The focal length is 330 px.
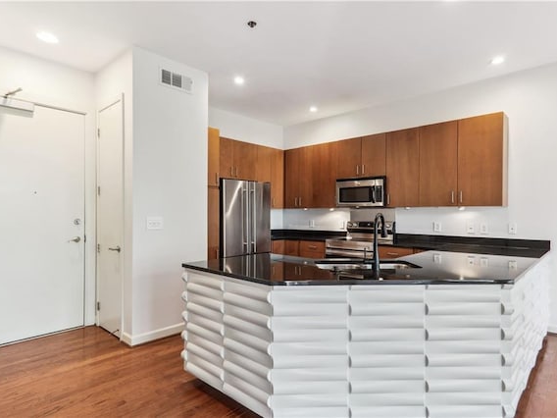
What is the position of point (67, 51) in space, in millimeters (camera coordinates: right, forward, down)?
(-1965, 3184, -1467)

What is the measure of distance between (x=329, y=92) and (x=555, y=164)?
2.54m

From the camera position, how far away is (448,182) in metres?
3.75

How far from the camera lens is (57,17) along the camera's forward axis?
2.63m

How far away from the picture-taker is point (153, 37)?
2920 millimetres

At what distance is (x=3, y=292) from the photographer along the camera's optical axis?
3146 mm

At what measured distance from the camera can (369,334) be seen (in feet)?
5.55

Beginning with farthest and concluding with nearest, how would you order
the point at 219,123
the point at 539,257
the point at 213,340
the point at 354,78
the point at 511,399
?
the point at 219,123 → the point at 354,78 → the point at 539,257 → the point at 213,340 → the point at 511,399

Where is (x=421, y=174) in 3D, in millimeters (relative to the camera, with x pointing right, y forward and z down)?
(1729, 3992, -421)

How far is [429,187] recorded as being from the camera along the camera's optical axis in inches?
154

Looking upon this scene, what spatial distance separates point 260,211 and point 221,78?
184 cm

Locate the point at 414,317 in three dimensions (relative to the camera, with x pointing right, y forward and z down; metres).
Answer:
(0.69, 1.68, 0.55)

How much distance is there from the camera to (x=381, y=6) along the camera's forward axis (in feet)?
7.86

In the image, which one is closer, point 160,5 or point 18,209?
point 160,5

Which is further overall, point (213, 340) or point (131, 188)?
point (131, 188)

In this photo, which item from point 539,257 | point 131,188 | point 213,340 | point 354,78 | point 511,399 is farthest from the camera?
point 354,78

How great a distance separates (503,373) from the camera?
1668mm

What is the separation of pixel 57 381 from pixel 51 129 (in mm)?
2363

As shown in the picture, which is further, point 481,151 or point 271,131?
point 271,131

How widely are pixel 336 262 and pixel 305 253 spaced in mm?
2729

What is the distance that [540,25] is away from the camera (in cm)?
259

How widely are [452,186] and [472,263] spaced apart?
5.94ft

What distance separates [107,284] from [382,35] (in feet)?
11.6
